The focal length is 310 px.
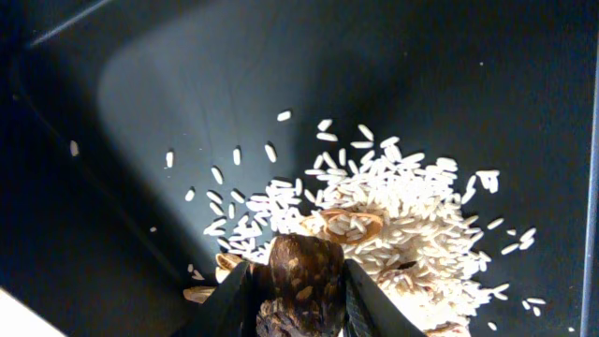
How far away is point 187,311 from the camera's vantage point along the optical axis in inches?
6.96

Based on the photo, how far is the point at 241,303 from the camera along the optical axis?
75 mm

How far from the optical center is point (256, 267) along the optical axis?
0.291 feet

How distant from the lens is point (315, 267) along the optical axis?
0.078m

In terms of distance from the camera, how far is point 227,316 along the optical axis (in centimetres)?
6.3

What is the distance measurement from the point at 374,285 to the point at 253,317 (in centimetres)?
3.8

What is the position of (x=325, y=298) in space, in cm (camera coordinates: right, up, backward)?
(0.6, -3.3, -7.8)

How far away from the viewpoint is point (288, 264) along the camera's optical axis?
78 millimetres

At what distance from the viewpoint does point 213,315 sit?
0.202ft

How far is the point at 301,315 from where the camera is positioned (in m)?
0.076

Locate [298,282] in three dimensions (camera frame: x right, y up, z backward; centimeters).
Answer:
(-0.1, -2.8, -7.6)

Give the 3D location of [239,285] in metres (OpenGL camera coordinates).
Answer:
(-0.015, -0.029, -0.075)

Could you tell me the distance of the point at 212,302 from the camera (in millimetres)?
67
